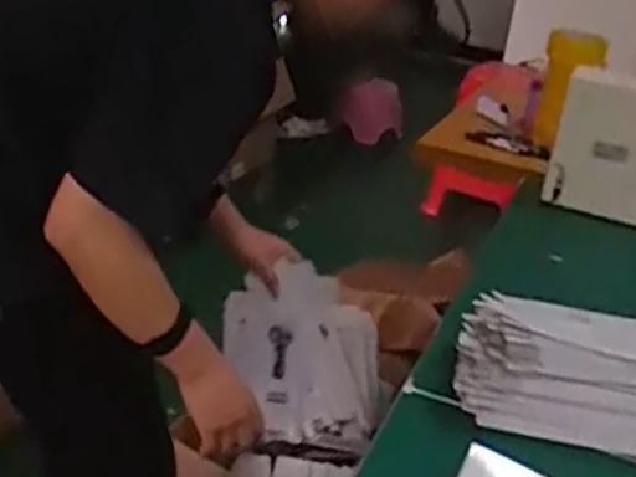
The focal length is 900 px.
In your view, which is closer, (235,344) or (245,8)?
(245,8)

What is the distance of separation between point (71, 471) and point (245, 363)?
541mm

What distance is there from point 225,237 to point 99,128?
37.1 cm

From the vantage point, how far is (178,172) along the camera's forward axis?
1.326 meters

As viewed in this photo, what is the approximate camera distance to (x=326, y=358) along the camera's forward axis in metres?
1.496

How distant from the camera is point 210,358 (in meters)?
1.153

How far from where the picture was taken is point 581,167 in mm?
1488

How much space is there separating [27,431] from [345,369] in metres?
0.693

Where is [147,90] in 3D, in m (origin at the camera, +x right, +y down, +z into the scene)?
(-0.214, -0.186, 1.130)

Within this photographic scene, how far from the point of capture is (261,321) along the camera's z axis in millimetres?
1499

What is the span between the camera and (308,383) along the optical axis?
1497 millimetres

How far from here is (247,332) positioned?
1.495 meters

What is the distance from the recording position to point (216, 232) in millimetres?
1461

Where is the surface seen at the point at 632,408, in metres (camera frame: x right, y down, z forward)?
(0.334, 0.180, 0.952)

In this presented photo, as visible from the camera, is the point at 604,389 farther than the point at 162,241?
No

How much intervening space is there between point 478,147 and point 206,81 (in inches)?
29.05

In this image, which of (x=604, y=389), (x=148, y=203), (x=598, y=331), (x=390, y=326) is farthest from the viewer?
(x=390, y=326)

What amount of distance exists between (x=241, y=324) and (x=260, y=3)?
0.568 meters

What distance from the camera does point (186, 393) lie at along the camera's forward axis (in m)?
1.169

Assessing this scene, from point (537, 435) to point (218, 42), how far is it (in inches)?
24.41

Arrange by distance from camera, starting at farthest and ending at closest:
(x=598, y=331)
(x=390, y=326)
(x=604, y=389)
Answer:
1. (x=390, y=326)
2. (x=598, y=331)
3. (x=604, y=389)

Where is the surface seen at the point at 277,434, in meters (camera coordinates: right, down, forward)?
(-0.067, 0.323, 1.491)

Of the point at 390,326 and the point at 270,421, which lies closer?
the point at 270,421
